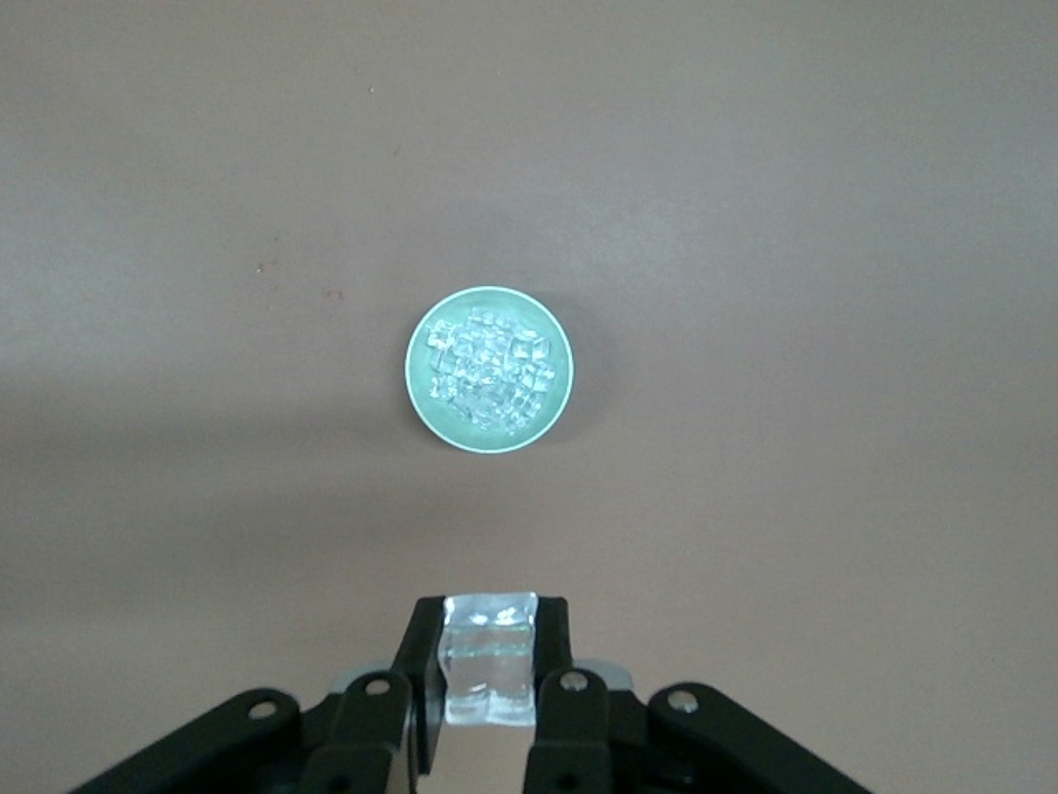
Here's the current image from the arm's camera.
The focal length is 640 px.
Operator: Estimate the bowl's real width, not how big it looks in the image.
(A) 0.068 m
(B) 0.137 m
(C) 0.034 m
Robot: B
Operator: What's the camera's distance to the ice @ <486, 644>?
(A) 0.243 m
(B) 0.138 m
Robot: B
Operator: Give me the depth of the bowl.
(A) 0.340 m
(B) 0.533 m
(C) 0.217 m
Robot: B
